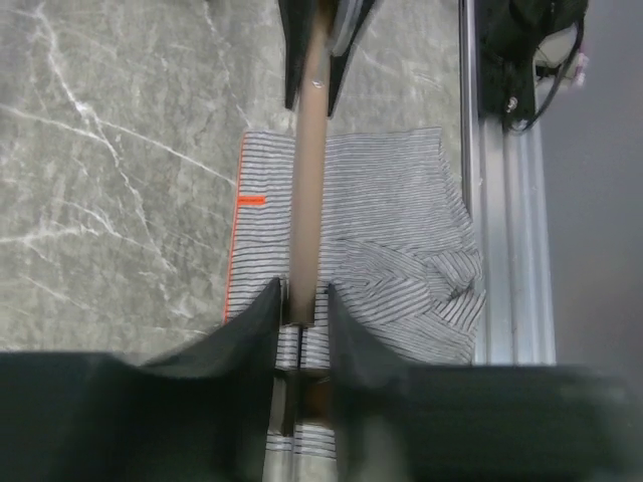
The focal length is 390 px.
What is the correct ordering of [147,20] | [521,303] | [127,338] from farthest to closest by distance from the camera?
[147,20]
[521,303]
[127,338]

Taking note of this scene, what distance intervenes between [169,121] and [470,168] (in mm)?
347

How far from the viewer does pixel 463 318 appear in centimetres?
39.1

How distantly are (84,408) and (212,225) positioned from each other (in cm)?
39.4

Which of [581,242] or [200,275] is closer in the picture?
[200,275]

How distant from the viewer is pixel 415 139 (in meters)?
0.46

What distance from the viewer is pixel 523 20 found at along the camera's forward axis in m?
0.42

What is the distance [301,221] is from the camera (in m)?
0.14

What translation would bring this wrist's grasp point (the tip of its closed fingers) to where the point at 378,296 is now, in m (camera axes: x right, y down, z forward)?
(0.066, 0.038, 0.261)

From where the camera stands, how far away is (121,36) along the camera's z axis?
45.7 cm

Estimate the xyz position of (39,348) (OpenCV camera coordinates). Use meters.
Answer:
(-0.267, 0.101, 0.371)

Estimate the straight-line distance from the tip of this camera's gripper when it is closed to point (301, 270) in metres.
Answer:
0.02

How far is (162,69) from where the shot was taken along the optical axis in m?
0.45

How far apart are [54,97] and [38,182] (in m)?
0.10

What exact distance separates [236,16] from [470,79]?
11.73 inches

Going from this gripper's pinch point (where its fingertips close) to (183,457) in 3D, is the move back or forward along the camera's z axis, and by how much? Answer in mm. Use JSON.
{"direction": "back", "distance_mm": 95}

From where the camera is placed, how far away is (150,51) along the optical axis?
1.496ft

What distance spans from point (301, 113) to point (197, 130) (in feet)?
1.06

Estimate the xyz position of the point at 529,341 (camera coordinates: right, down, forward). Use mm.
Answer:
(222, 104, 412)

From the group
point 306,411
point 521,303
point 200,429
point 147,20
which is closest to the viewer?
point 200,429

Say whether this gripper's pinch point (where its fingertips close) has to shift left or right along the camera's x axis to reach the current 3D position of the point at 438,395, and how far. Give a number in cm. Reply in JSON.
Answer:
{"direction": "right", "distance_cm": 1.6}

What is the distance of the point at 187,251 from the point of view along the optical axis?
404 mm

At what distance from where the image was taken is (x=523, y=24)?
0.42 metres

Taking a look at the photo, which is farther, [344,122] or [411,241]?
[344,122]

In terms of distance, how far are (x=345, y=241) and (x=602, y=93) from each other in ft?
1.28

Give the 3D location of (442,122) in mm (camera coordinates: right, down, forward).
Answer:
(146, -145, 467)

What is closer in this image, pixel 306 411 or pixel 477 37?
pixel 306 411
